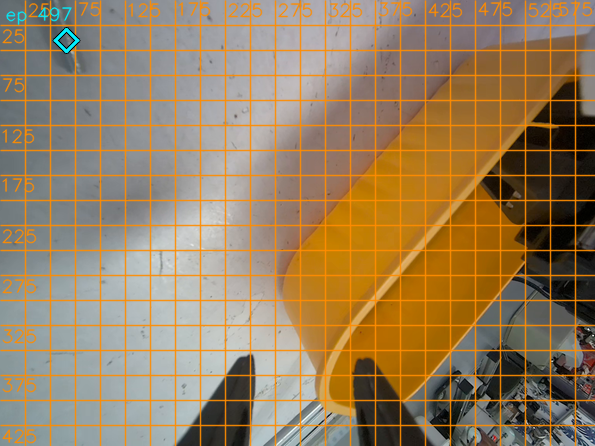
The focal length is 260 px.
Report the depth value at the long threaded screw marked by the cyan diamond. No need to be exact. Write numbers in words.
Seventy-four millimetres
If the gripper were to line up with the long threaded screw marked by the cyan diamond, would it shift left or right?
Left
